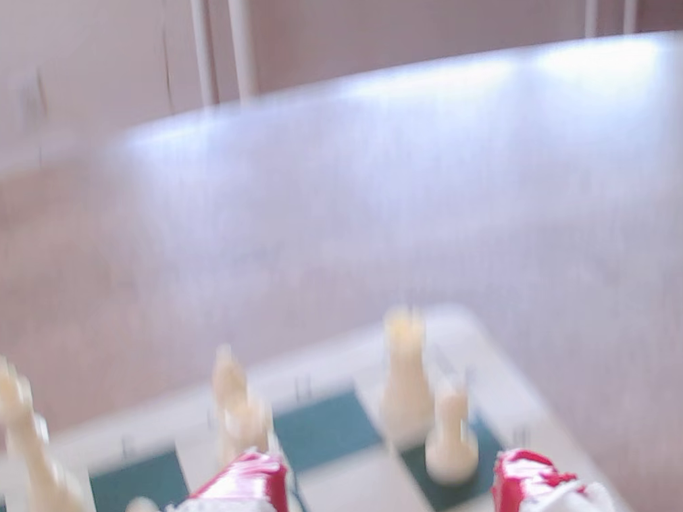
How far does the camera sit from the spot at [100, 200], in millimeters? 483 mm
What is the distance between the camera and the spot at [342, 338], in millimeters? 350 mm
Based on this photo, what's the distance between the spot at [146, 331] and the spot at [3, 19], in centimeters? 173 cm
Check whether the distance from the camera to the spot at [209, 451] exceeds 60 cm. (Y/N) N
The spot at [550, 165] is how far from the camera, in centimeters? 47 cm
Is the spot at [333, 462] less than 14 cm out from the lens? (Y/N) N
